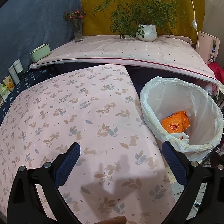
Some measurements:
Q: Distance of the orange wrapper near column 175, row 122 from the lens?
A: 32.6 cm
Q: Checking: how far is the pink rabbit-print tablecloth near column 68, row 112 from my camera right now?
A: 28.4 cm
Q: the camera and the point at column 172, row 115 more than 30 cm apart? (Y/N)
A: Y
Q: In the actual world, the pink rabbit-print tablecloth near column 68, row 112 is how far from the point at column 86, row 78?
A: 17.0 cm
